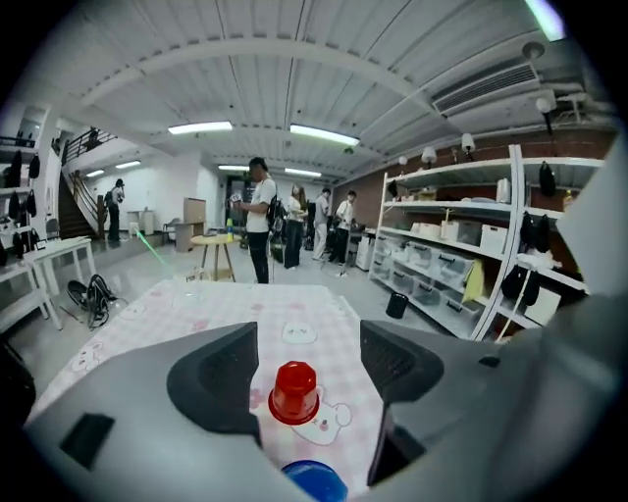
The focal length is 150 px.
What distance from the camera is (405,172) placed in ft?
8.488

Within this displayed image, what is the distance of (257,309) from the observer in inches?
14.85

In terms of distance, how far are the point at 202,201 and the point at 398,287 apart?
15.385 feet

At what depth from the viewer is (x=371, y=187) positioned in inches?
149.13

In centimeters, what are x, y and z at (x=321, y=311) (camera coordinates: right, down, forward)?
(2.7, 17.1, 40.5)

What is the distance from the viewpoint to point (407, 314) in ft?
5.406

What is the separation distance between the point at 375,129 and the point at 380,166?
1.122m

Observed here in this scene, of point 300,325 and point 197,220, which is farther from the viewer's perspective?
point 197,220

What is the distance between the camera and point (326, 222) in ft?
11.056

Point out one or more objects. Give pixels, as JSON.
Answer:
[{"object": "lone red plastic cup", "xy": [294, 392]}, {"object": "upturned blue plastic cup", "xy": [316, 481]}]

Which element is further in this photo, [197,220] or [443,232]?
[197,220]

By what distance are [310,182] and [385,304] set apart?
511.9 cm

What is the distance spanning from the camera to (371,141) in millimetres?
2721

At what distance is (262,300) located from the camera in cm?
42.0

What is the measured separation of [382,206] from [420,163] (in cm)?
123.0

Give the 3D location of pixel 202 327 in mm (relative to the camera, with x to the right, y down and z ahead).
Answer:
(-246, 173, 270)

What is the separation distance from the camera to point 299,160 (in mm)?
4396

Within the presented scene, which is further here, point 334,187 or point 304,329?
point 334,187
